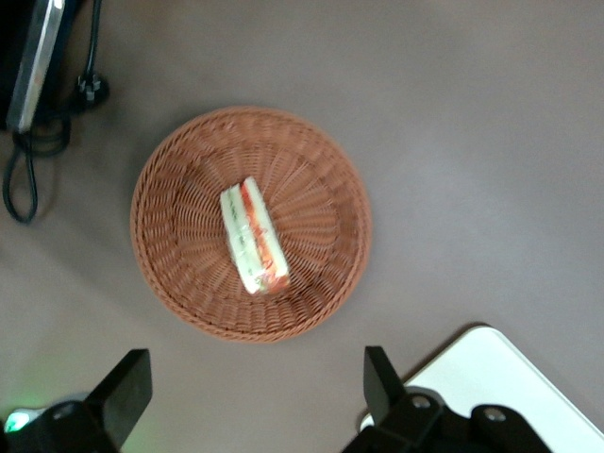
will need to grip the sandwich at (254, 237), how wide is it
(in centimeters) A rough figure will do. Maybe 5 centimeters.
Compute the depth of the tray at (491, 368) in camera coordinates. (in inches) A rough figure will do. The depth is 21 inches.
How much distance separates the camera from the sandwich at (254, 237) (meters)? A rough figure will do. Around 0.41 meters.
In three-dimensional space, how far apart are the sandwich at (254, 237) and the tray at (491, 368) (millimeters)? It's about 405 millimeters.
